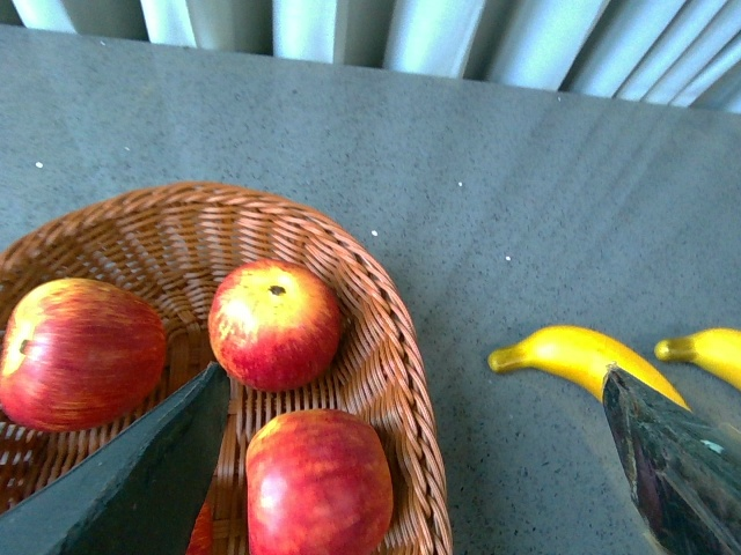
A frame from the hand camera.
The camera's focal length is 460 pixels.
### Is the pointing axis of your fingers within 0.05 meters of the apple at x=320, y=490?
No.

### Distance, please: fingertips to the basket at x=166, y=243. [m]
The basket at x=166, y=243 is 0.242 meters away.

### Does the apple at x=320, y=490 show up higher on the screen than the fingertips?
No.

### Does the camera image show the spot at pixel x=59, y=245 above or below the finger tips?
In the camera image, the spot at pixel x=59, y=245 is above the finger tips.

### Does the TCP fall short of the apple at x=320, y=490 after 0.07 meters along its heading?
No.

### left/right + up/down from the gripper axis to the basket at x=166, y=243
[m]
Shift 0.139 meters left and 0.055 meters down.

